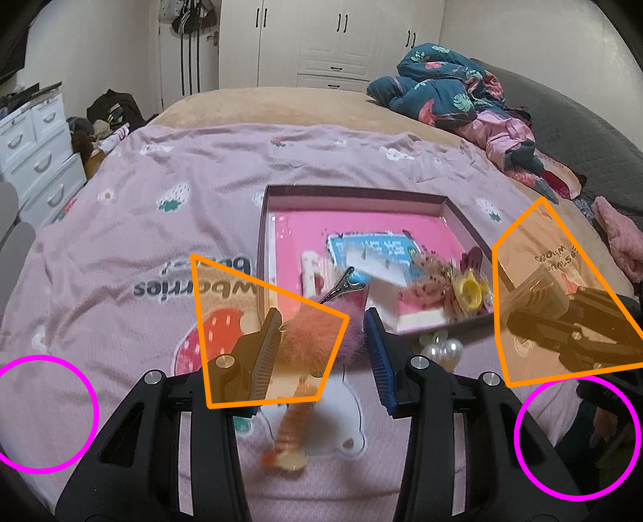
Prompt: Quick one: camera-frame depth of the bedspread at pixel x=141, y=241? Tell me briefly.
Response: I'd say 25.6 cm.

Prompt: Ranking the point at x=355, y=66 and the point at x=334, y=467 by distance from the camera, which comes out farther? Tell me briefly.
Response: The more distant is the point at x=355, y=66.

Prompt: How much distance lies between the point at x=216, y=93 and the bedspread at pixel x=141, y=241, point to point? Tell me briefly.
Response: ~128.9 cm

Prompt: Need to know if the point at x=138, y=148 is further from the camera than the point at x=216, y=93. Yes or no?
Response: no

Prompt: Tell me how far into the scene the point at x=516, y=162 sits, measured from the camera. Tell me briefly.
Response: Somewhere near 68.2 cm.

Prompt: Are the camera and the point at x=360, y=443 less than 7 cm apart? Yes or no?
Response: no

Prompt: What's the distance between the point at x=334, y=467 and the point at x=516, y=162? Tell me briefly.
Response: 106.1 cm

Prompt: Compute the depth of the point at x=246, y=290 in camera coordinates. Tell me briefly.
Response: Estimated at 24.2 cm.

